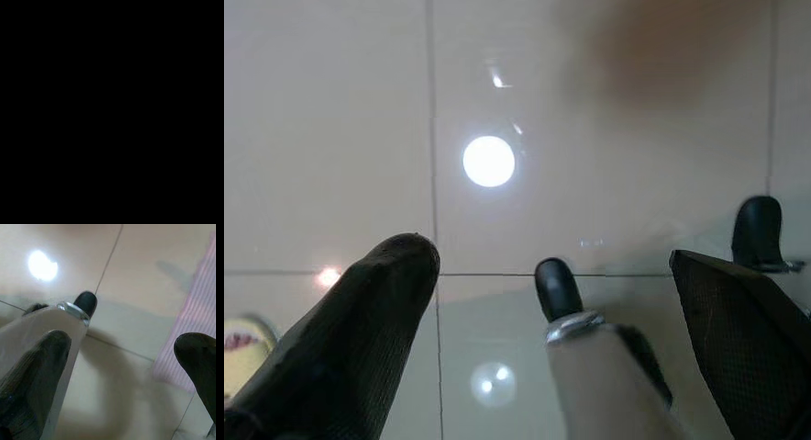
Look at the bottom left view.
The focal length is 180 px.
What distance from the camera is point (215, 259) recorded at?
56.1 centimetres

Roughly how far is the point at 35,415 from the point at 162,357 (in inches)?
23.49

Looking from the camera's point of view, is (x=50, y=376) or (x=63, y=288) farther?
(x=63, y=288)

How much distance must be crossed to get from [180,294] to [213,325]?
5.97 inches

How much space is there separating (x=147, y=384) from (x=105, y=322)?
0.263 m

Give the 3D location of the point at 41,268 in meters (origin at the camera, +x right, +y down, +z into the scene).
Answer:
(-0.202, -0.191, 0.546)

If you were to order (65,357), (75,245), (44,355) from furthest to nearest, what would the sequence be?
1. (75,245)
2. (65,357)
3. (44,355)

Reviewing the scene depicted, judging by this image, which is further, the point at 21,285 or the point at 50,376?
the point at 21,285

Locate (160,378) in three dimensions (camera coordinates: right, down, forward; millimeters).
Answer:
(184, 163, 633)

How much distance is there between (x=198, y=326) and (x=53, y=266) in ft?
1.643

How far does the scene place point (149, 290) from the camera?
57.6 centimetres

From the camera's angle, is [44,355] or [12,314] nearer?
[44,355]

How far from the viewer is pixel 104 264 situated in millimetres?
557

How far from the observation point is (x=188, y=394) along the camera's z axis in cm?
65.1

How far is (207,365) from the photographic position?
0.248ft

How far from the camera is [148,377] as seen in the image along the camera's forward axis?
0.630m

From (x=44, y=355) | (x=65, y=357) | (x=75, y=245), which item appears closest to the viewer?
(x=44, y=355)

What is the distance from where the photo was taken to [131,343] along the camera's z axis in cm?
60.5

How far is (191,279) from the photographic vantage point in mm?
568

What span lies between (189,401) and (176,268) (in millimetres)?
469

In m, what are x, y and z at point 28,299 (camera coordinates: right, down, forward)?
(-0.245, -0.099, 0.554)

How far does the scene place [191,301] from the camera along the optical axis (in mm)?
578

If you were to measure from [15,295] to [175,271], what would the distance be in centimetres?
49.9
